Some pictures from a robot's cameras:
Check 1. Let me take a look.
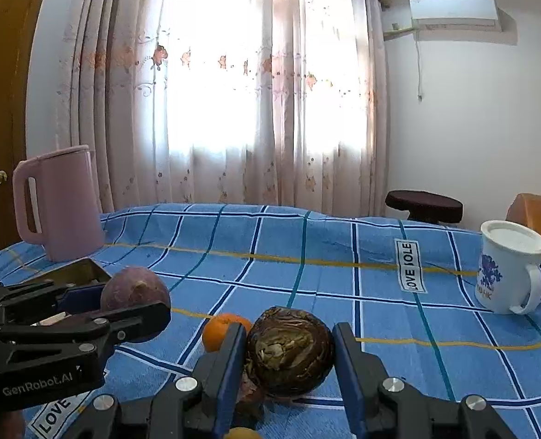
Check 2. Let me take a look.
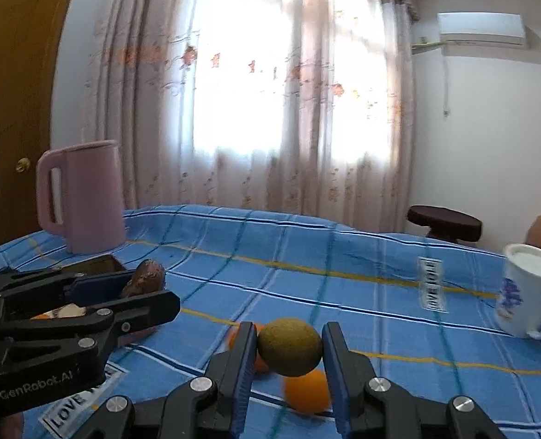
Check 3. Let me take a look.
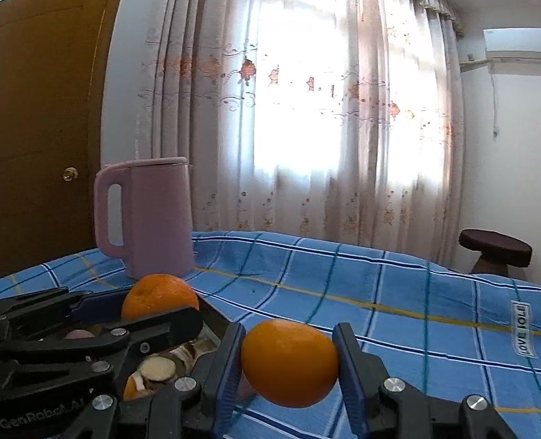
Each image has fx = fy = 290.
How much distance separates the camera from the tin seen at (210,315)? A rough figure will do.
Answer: 30 cm.
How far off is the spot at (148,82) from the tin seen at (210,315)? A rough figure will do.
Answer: 95 cm.
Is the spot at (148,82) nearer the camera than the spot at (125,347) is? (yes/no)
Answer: No.
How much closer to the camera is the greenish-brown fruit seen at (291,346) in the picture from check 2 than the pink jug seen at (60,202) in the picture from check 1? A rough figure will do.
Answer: 32 cm.
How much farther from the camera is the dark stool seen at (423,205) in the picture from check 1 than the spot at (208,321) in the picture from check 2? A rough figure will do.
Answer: 148 cm.
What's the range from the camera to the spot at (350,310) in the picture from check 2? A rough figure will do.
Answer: 31 cm.
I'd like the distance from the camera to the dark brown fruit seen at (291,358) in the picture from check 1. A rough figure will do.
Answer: 9 cm.
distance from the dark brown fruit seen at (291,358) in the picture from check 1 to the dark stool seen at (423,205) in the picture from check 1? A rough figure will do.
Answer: 198 cm.
